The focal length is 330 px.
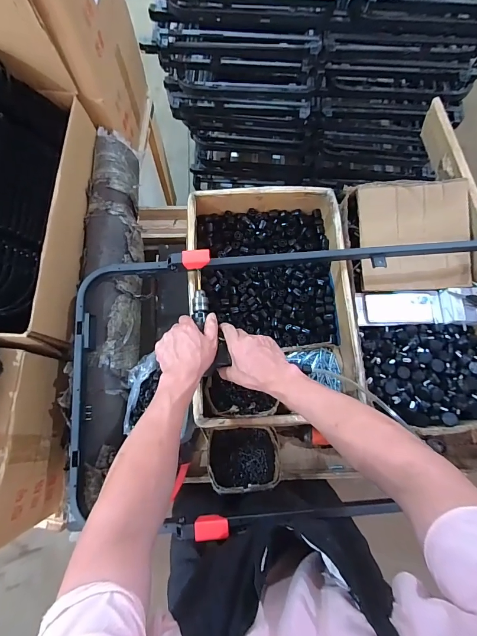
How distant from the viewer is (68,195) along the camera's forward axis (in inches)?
27.02

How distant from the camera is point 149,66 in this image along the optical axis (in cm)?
159.6

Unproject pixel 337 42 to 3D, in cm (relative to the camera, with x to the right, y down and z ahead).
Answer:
(30.1, -84.5, 100.2)

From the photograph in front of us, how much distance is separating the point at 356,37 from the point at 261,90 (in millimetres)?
314

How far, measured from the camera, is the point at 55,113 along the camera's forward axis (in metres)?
0.723

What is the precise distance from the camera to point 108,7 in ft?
2.328

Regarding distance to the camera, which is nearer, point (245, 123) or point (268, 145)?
point (245, 123)

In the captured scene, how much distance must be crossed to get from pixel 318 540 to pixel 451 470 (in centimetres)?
17.4

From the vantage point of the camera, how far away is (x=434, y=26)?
100.0cm

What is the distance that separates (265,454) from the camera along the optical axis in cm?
78.8

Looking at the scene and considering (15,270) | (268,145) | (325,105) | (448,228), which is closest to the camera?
(15,270)

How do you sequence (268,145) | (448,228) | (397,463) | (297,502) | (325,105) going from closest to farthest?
(397,463) → (297,502) → (448,228) → (325,105) → (268,145)

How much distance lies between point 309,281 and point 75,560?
67.3cm

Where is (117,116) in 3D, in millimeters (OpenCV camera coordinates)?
(-307, -511, 821)

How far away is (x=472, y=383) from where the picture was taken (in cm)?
75.1

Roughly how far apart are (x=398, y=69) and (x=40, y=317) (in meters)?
1.375

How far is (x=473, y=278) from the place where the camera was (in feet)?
2.664

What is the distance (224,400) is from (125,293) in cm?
32.8

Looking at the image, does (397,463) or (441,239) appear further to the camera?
(441,239)

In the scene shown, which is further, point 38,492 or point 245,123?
point 245,123

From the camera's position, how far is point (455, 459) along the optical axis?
84.3 cm

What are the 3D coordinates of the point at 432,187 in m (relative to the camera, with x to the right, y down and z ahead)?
(0.474, -0.321, 0.815)

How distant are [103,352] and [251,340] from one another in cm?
30.3
